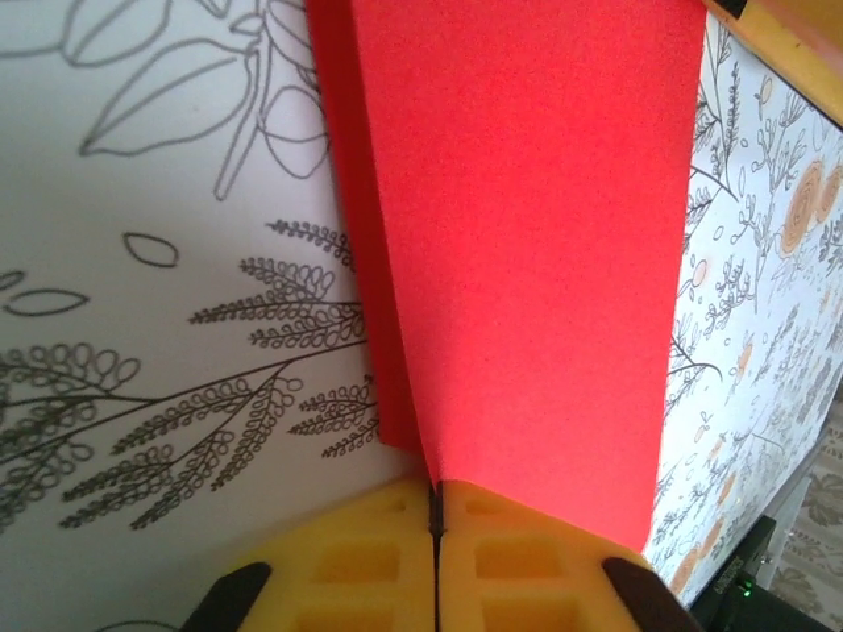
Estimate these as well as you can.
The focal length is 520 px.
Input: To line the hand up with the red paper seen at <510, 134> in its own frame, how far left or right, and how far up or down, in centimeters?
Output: Right: 1.1 centimeters and up: 6.3 centimeters
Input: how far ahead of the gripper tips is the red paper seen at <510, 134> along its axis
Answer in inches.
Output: 0.6 inches
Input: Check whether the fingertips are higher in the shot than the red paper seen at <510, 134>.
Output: No
